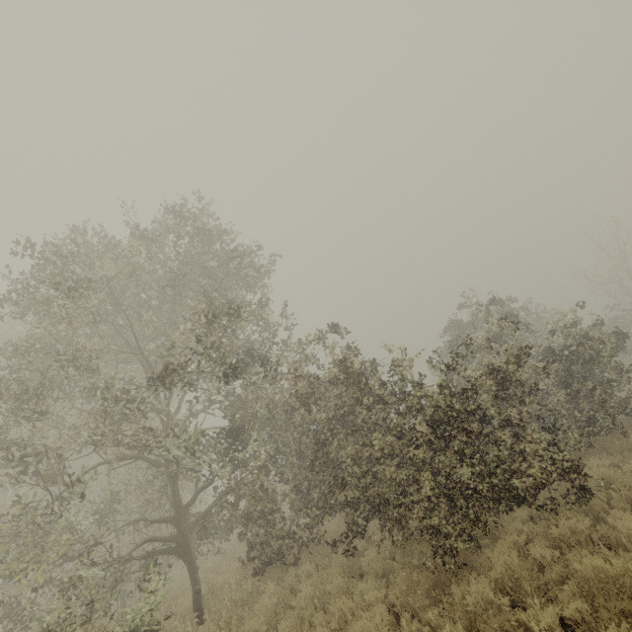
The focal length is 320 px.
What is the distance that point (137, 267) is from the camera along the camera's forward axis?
914cm

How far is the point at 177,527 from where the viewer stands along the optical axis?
30.2 feet

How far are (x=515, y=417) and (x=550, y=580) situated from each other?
2.63 m

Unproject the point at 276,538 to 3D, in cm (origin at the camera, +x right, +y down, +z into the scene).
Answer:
(-120, 685, 973)

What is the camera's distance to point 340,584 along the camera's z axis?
23.2ft

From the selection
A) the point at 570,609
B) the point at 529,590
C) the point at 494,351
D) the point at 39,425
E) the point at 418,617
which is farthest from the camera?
the point at 494,351

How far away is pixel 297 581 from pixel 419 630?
17.7 ft

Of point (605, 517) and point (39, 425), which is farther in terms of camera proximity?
point (39, 425)

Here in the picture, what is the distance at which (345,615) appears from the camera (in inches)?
252

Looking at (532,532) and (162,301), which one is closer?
(532,532)

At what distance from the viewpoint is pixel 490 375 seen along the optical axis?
7.18 meters

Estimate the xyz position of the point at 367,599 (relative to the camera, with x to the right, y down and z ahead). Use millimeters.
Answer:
(1026, 5619, 6254)

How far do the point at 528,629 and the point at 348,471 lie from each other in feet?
13.8

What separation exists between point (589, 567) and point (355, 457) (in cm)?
463

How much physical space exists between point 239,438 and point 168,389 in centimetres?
283

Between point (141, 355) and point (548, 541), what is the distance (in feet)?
36.1

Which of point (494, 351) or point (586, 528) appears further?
point (494, 351)

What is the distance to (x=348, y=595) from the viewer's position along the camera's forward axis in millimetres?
6664

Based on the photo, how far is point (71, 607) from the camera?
659 centimetres

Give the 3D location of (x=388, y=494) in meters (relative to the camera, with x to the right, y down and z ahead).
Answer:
(1.75, 4.30, 7.62)

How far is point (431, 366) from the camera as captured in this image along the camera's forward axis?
661 cm

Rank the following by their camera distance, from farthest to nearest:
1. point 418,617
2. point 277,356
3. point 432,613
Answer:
point 277,356
point 418,617
point 432,613

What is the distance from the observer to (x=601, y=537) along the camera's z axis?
586 centimetres
